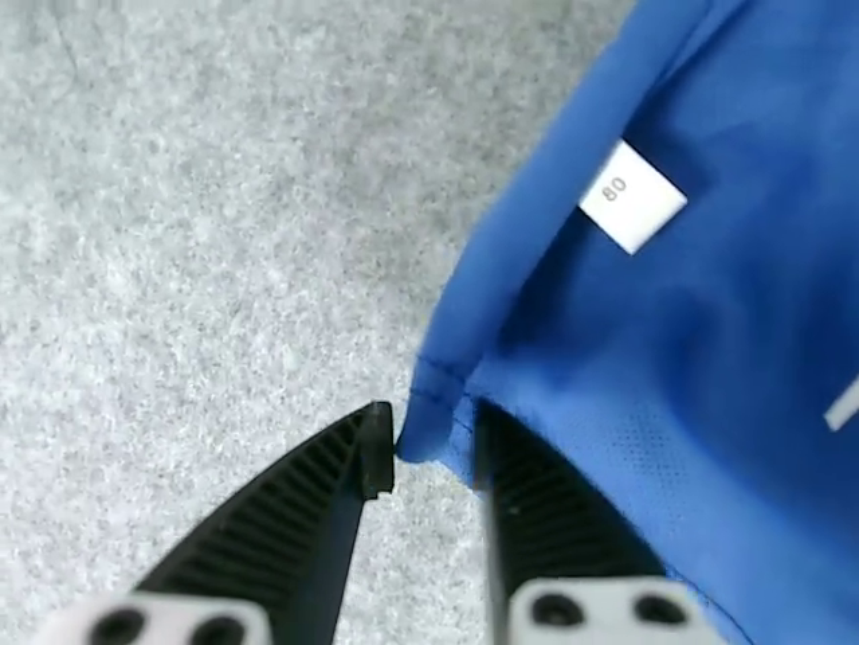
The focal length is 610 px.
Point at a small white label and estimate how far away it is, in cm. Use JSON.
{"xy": [631, 199], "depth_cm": 12.1}
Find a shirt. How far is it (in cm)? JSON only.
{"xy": [671, 350], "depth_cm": 12.3}
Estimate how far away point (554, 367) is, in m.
0.130
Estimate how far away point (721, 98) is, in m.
0.116
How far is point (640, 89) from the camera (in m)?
0.116
